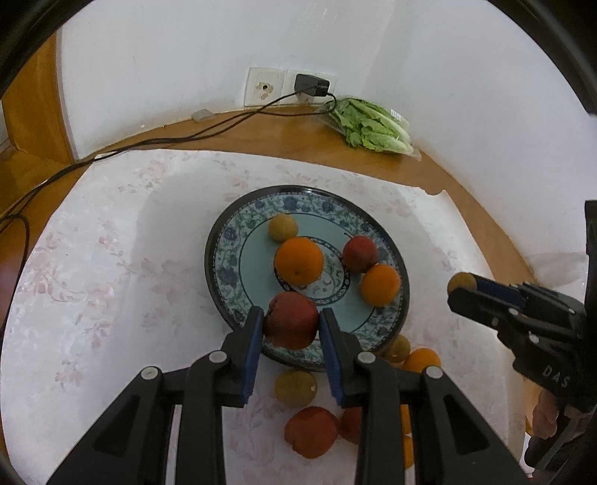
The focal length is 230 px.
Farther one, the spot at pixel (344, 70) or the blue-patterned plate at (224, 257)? The farther one is the spot at pixel (344, 70).
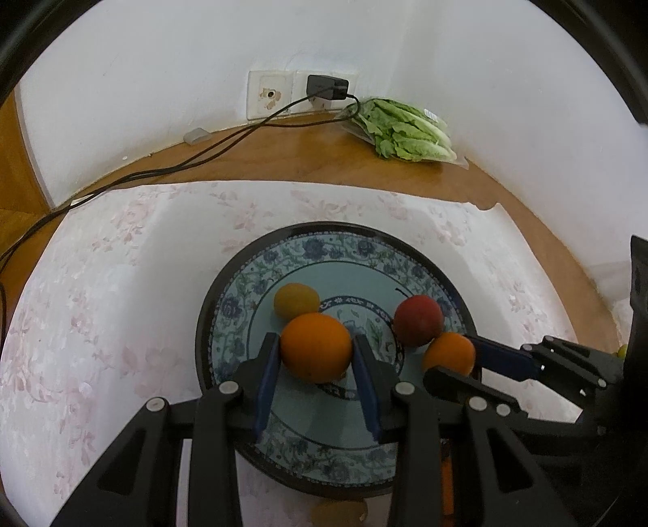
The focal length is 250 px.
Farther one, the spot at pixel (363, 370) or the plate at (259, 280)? The farther one is the plate at (259, 280).
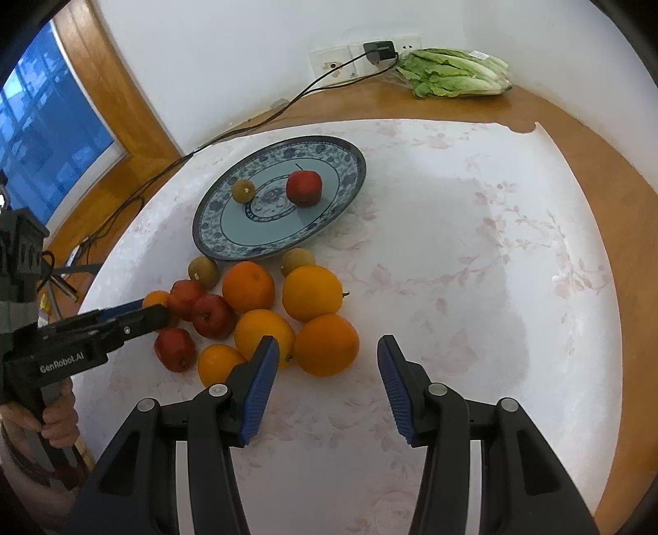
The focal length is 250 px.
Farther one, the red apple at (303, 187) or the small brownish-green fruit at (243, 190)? The farther one is the small brownish-green fruit.
